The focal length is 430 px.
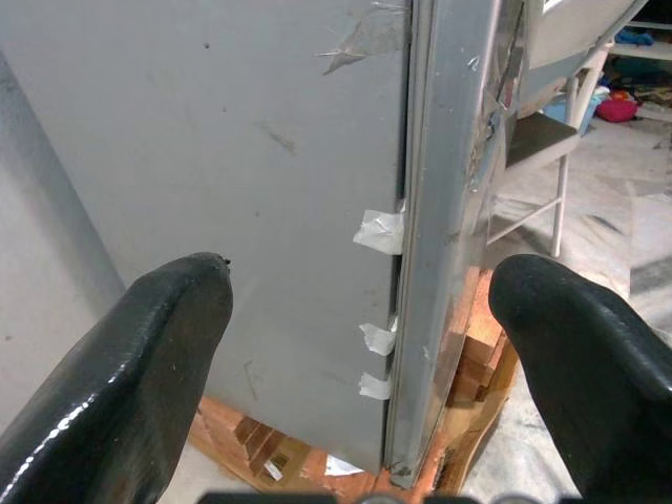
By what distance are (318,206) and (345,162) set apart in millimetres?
50

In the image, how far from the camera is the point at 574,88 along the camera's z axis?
103.2cm

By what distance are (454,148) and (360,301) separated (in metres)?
0.17

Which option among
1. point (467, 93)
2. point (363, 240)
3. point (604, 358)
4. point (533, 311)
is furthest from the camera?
point (363, 240)

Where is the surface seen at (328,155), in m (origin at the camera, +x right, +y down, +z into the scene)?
(-0.008, -0.065, 0.291)

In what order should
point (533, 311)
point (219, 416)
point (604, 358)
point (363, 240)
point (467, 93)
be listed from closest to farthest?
point (604, 358)
point (533, 311)
point (467, 93)
point (363, 240)
point (219, 416)

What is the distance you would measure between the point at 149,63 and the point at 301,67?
13.8 centimetres

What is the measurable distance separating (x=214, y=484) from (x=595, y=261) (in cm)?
115.4

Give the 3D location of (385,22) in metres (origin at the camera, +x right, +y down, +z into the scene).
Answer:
(0.024, -0.119, 0.222)

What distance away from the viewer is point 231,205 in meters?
0.38

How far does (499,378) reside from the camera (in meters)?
0.90

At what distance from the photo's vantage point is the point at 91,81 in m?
0.37

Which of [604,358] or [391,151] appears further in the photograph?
[391,151]

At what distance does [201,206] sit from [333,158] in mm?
167

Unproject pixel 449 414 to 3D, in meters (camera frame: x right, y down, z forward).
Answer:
(0.225, 0.333, 0.873)

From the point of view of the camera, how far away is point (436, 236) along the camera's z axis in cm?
29.3

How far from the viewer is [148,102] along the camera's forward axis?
34.9 cm

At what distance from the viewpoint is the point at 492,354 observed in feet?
2.65

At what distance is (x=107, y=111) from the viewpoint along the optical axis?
383 mm

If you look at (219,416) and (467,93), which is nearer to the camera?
(467,93)

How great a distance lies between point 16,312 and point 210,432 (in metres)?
0.36

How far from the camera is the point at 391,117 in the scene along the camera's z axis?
25.1 centimetres

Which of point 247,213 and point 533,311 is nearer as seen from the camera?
point 533,311
